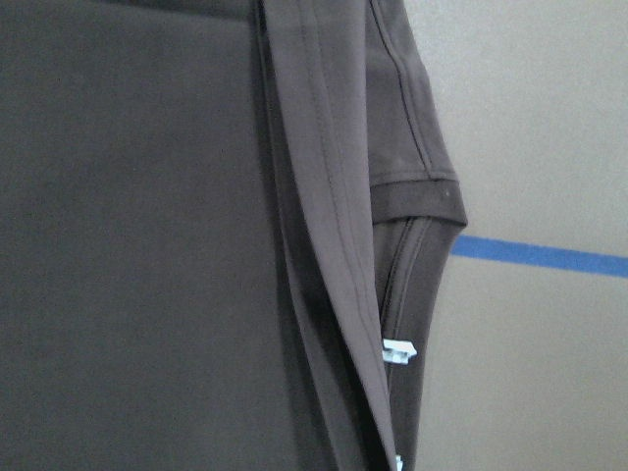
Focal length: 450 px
(1) I'd like the distance from the camera to pixel [62, 353]. Measure in cm. Just the number.
Solution: 18.0
(2) Could you estimate how far pixel [502, 203] is from the camera? Measure in cm. Just the number.
Solution: 21.7
(3) What depth would a depth sensor at the camera report for pixel [323, 77]? Measure in cm. Just the number.
Solution: 19.5
(4) Distance, pixel [286, 193] to pixel [287, 275]? Measure in cm. Just the number.
Solution: 3.5
(5) Pixel [535, 173] is how far from the camera? Measure in cm. Just the number.
Solution: 22.1
(6) Where along the depth axis is pixel [286, 193], counting from the camera? Measure in cm. Just the number.
Solution: 19.6
